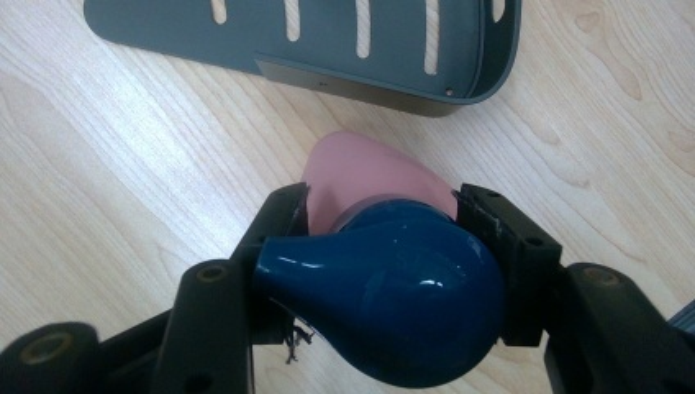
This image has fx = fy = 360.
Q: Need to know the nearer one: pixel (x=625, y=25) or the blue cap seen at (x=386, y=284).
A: The blue cap seen at (x=386, y=284)
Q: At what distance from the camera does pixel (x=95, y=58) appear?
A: 19.5 cm
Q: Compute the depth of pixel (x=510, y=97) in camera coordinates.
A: 21.4 cm
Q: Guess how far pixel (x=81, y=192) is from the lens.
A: 20.0 cm
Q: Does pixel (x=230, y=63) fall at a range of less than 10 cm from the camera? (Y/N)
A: N
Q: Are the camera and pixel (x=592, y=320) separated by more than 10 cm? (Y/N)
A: N
